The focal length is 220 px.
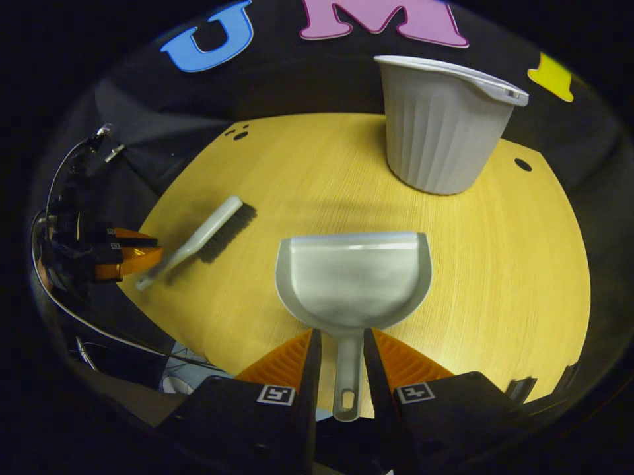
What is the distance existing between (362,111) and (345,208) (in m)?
0.429

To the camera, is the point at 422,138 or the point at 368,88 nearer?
the point at 422,138

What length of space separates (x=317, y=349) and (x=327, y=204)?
28.5cm

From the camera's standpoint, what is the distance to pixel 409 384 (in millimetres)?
69

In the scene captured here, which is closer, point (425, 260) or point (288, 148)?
point (425, 260)

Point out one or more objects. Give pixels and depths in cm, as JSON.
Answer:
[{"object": "bin", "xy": [440, 125], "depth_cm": 20.0}, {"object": "grey dustpan", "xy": [352, 277], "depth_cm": 27.6}, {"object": "broom", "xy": [206, 237], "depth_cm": 30.5}]

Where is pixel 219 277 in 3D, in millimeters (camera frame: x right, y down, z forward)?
(-167, 75, 325)

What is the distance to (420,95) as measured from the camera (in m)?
0.176

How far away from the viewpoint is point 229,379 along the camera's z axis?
0.070m

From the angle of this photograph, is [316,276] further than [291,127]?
No

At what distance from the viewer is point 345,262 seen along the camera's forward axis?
28.8 centimetres

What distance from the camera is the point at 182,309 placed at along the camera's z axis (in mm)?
306

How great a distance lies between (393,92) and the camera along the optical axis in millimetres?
208

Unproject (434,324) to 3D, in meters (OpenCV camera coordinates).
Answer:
(0.150, 0.129, 0.221)

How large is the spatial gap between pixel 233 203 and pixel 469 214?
40.3cm

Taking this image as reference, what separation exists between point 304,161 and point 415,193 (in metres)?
0.252

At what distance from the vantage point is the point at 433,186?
31.0cm

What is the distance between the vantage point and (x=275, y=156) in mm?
485
